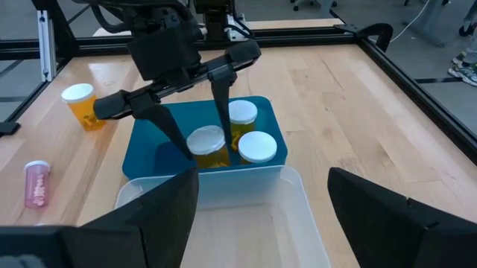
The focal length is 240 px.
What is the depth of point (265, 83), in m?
0.49
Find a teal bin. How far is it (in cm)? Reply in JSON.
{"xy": [154, 158], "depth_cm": 35.3}
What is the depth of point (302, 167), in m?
0.34
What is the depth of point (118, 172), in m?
0.34
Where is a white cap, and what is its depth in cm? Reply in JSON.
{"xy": [257, 144], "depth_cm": 28.0}
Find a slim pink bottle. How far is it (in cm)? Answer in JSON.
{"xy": [37, 167], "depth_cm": 31.8}
